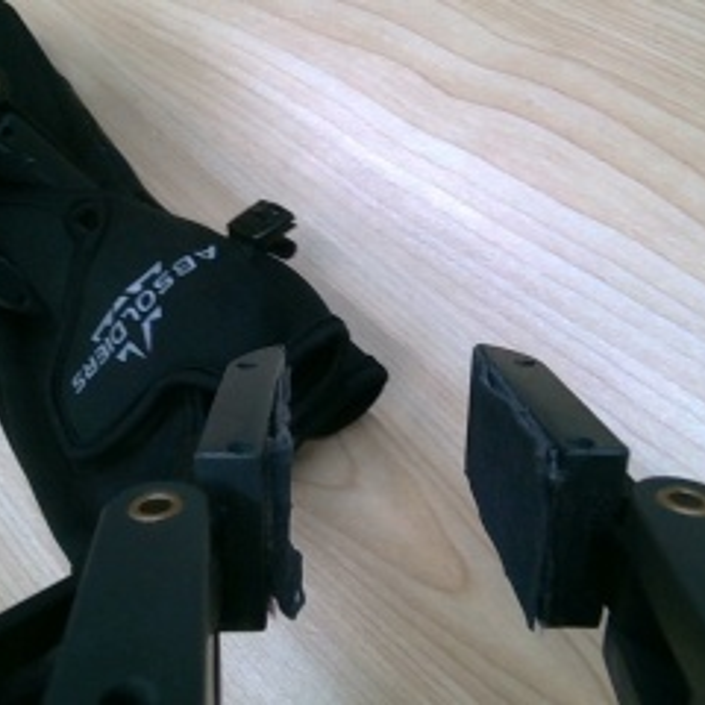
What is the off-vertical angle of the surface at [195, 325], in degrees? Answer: 74°.
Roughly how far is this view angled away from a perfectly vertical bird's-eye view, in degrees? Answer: 21°.
